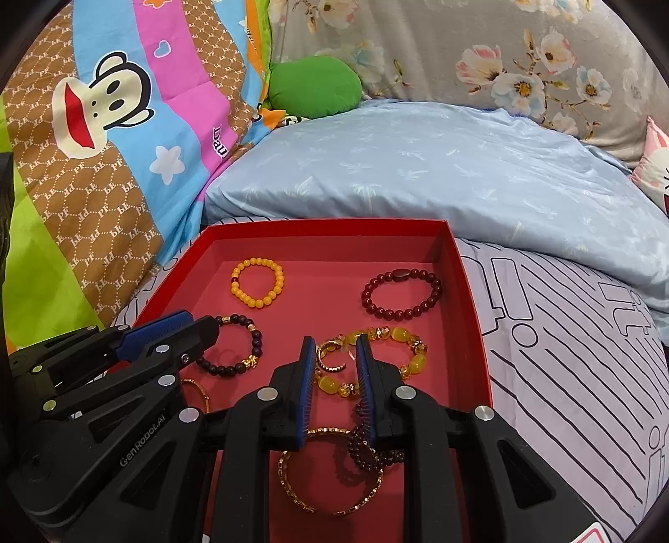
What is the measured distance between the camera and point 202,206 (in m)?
0.373

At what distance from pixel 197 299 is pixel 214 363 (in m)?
0.083

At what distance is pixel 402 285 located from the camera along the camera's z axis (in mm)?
221

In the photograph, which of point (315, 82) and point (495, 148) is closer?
point (495, 148)

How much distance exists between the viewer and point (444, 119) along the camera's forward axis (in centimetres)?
60.7

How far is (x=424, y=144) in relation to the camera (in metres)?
0.414

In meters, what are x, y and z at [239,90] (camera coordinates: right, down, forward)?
(-0.207, -0.414, 0.419)

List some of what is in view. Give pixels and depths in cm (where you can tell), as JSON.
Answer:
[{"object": "red tray", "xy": [465, 312], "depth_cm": 14.8}, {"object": "cartoon monkey blanket", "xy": [96, 138]}]

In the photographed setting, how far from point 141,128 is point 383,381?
0.438 m

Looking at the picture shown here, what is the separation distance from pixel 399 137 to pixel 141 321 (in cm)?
52.2

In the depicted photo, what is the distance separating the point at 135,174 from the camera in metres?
0.249

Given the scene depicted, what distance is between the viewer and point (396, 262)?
0.242 meters

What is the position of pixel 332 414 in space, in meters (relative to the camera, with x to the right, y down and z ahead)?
(-0.002, 0.085, 0.149)

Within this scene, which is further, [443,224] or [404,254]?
[404,254]

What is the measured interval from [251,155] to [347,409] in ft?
1.611

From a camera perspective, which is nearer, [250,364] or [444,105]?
[250,364]

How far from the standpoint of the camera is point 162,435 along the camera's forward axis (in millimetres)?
52

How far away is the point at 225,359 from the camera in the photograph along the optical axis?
0.611 feet
